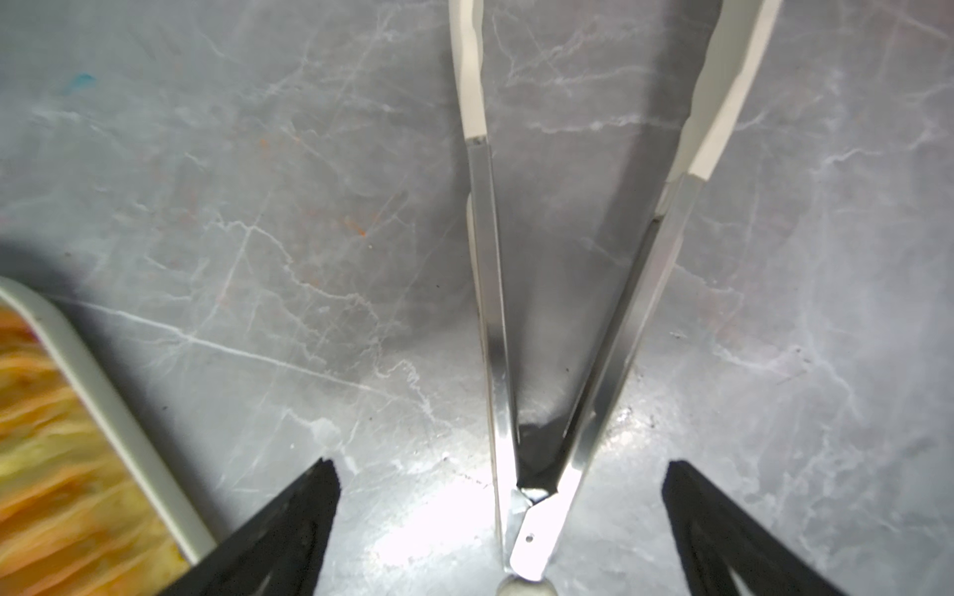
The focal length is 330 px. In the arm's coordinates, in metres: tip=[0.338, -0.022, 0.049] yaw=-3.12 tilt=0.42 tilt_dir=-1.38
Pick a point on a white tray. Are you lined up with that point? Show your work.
White tray: pixel (147, 468)
Spot straight below the gripper: (499, 439)
Error right in the picture ≈ -0.132 m
Error up in the picture ≈ -0.014 m
Picture right, in the arm's axes = (cos(yaw), sin(yaw)) = (cos(-3.12), sin(-3.12)) = (-1.000, -0.022)
Picture up, in the arm's axes = (-sin(yaw), cos(yaw)) = (0.022, -1.000)
Move = error right × picture right + error up × picture up = -0.132 × (-1.000, -0.022) + (-0.014) × (0.022, -1.000) = (0.132, 0.017) m
Target = tip + move = (0.338, -0.022) + (0.132, 0.017) = (0.470, -0.005) m
Length of the move = √(0.132² + 0.017²) = 0.133 m
Lined up (within 0.02 m)? 0.133 ≥ 0.02, so no
